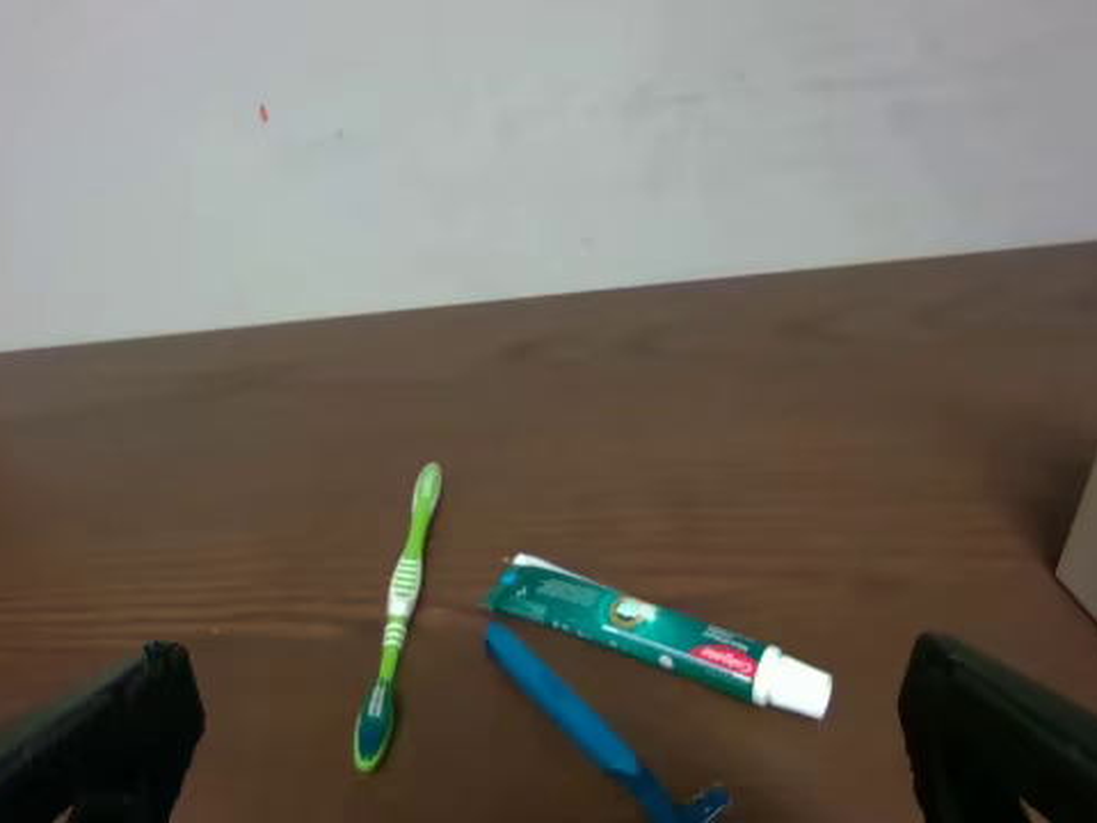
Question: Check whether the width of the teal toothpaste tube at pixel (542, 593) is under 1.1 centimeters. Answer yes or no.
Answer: no

